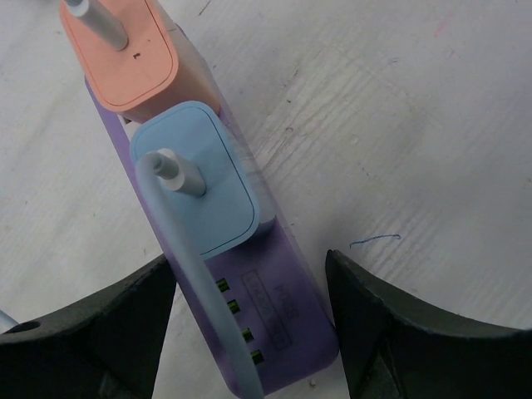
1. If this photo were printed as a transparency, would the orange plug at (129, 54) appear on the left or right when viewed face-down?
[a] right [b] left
a
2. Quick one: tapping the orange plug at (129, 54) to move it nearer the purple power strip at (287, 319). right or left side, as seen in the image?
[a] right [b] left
b
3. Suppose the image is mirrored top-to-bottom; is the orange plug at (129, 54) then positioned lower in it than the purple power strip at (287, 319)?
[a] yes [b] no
a
